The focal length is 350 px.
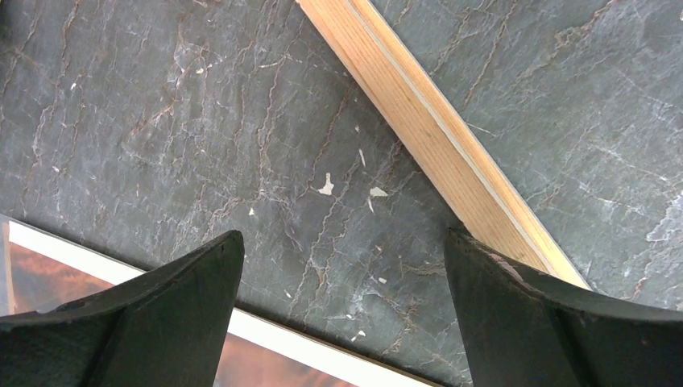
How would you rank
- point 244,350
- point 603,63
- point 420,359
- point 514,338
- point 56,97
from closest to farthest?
1. point 514,338
2. point 603,63
3. point 420,359
4. point 244,350
5. point 56,97

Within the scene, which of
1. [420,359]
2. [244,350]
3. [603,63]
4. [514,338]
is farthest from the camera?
[244,350]

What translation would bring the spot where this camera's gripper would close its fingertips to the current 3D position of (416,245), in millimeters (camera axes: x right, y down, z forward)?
(33, 4, 8)

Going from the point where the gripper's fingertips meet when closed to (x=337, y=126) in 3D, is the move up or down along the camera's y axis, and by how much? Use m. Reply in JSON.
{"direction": "up", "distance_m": 0.050}

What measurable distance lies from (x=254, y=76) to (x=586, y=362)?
0.166 metres

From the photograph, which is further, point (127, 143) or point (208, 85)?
point (127, 143)

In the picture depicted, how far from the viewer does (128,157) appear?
0.209 metres

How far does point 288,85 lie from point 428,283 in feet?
0.372

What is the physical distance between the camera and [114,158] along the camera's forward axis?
0.697 feet

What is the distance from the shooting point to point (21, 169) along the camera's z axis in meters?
0.245

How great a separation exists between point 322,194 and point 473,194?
0.226ft

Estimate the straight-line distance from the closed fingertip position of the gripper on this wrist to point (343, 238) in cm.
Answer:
2.0

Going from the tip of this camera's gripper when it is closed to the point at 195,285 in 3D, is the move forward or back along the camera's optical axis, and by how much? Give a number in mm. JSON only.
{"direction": "back", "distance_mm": 48}

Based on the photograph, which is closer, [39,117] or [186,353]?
[186,353]

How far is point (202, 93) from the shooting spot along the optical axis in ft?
0.601

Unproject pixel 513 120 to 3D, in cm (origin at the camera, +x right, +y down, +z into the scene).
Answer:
(6.5, -2.9, 13.6)

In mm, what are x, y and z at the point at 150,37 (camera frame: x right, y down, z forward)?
(-108, -86, 189)

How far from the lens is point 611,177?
12.8cm

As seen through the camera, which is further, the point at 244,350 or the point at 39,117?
the point at 39,117

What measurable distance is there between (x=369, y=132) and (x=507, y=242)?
74 millimetres

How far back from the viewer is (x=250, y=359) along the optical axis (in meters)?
0.197

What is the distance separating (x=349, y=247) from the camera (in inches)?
6.65

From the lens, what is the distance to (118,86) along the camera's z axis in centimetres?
20.2

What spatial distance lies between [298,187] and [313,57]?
0.201ft

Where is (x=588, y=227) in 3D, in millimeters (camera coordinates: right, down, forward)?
(93, 13, 133)

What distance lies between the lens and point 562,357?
2.68 inches
